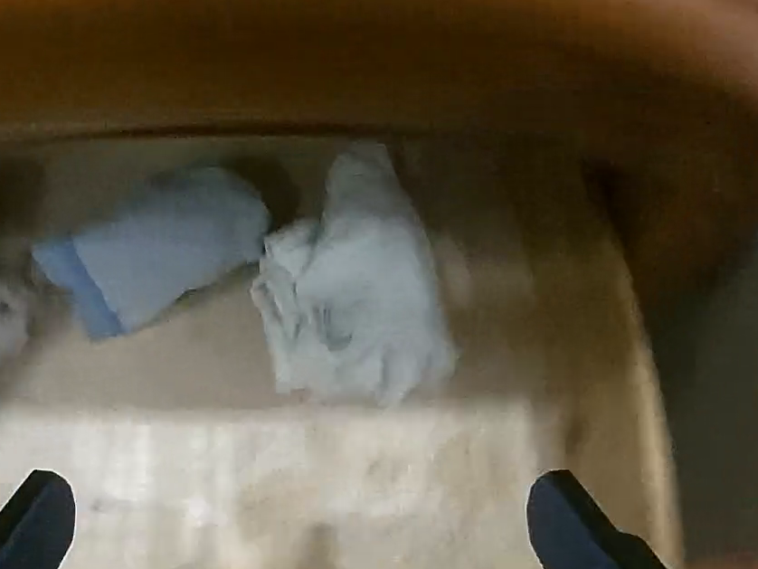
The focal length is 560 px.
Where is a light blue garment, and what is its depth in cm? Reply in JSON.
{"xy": [192, 226], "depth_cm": 23.3}
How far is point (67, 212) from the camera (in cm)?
27.0
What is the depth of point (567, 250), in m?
0.246
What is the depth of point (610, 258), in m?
0.213
